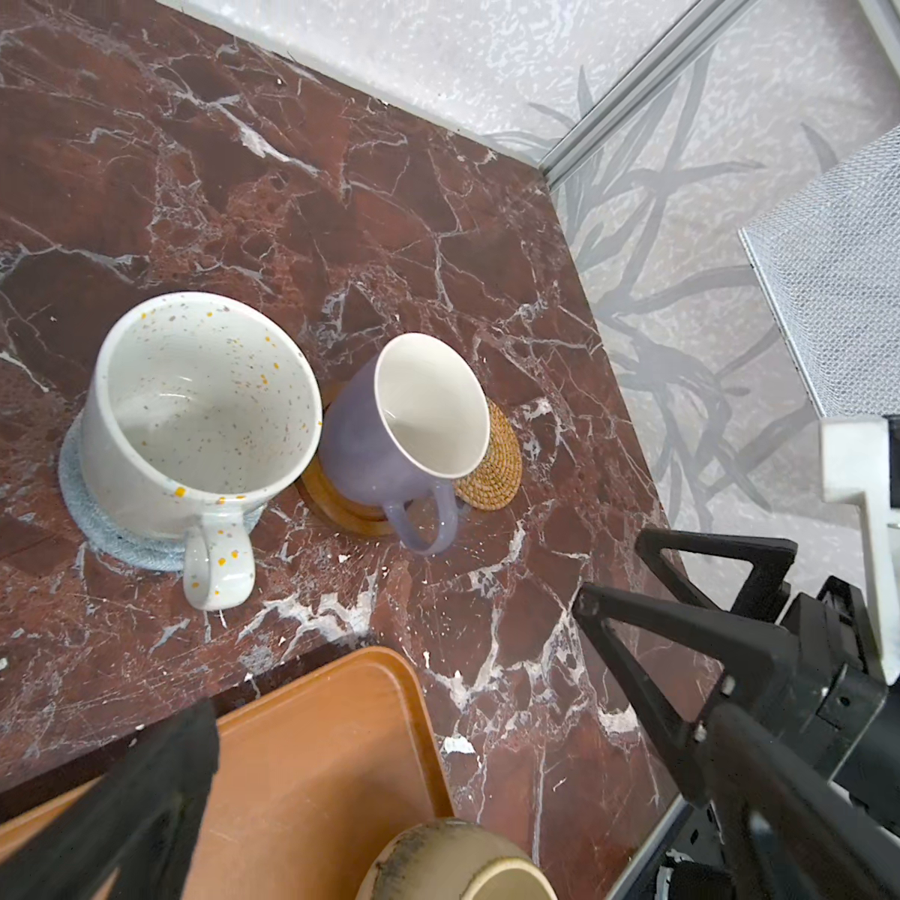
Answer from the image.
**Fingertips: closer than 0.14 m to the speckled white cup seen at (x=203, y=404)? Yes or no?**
No

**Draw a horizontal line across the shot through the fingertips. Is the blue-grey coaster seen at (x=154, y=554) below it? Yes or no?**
No

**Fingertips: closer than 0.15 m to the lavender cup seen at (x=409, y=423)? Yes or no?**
No

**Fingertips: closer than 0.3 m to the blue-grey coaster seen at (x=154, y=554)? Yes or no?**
Yes

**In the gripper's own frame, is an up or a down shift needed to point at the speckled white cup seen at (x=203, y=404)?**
Down

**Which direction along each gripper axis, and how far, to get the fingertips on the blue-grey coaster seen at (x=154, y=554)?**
Left 0.157 m / down 0.077 m / forward 0.153 m

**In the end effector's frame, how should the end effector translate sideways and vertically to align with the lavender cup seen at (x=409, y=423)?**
Left 0.033 m / down 0.065 m

